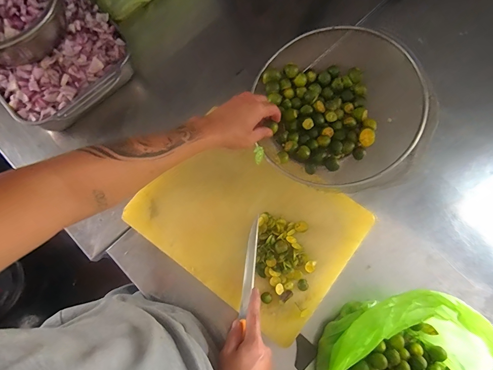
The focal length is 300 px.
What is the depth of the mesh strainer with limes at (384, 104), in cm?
57.2
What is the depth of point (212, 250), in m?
0.563
